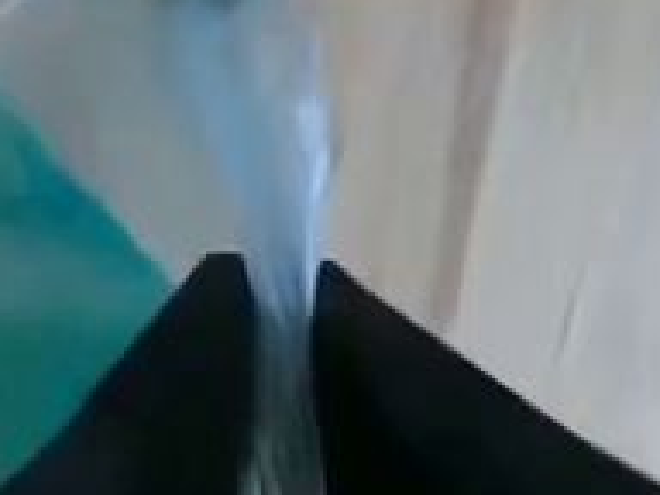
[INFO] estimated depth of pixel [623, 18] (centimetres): 36.2
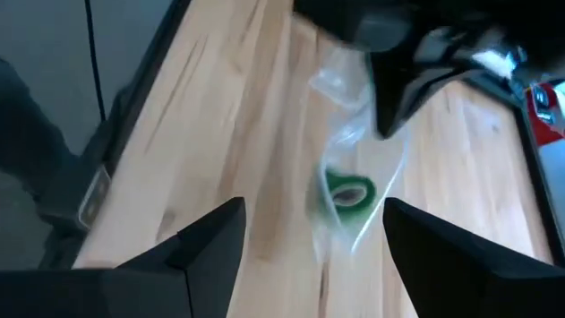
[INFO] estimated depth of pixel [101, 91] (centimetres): 30.9
